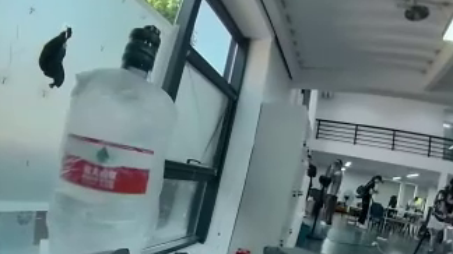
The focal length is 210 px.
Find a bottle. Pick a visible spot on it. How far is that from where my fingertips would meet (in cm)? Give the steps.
Where the fingertips would meet: pixel (211, 248), depth ≈ 11.0 cm
Bottle: pixel (119, 122), depth ≈ 40.5 cm
Ahead = object depth − fingertip depth = 40.5 − 11.0 = 29.5 cm
Right of the fingertips ≈ -16.2 cm
Down from the fingertips ≈ -11.2 cm
Straight-line distance = √(ahead² + right² + down²) = √(29.5² + (-16.2)² + (-11.2)²) = 35.5 cm
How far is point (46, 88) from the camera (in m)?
0.768
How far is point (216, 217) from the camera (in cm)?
192.1
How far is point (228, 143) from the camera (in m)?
2.004
